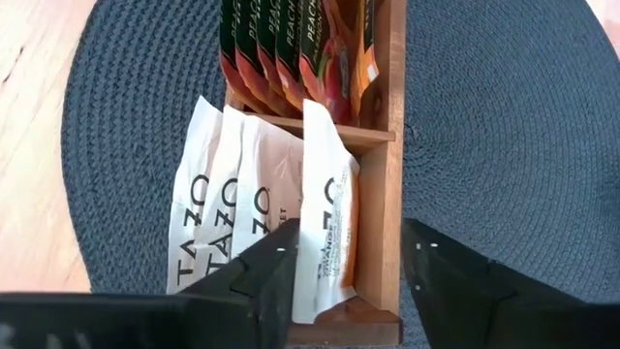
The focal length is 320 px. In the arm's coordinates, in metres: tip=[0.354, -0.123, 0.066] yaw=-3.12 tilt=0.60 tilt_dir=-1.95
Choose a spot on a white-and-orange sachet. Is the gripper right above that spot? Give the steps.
White-and-orange sachet: at (324, 234)
Going straight down, the gripper lands at: (341, 232)
Offset right in the image ~ -0.009 m
Offset up in the image ~ -0.001 m
Image right, in the arm's axes = (cos(yaw), sin(yaw)) = (cos(-3.12), sin(-3.12)) = (-1.000, -0.022)
Image up, in the arm's axes = (-sin(yaw), cos(yaw)) = (0.022, -1.000)
Move = offset right * image right + offset up * image up = -0.009 * (-1.000, -0.022) + (-0.001) * (0.022, -1.000) = (0.009, 0.001) m
Goal = tip + move = (0.354, -0.123) + (0.009, 0.001) = (0.363, -0.122) m
Length of the move = sqrt(0.009**2 + 0.001**2) = 0.009 m
Lined up (within 0.02 m)? 0.009 < 0.02, so yes
